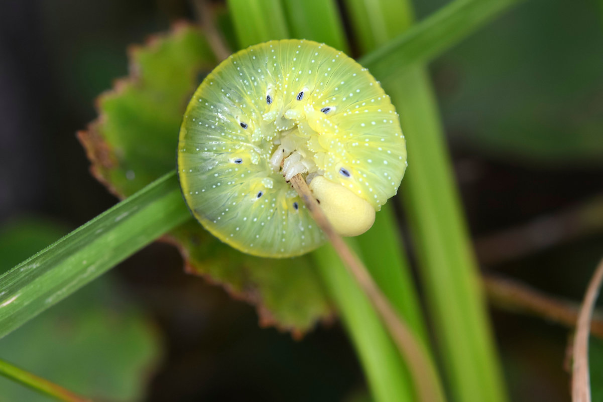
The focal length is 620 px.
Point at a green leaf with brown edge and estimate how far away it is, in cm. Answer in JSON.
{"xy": [153, 153], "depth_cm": 4.7}
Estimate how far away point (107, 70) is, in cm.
6.3
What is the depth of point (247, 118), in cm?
3.8
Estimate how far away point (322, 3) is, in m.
0.046
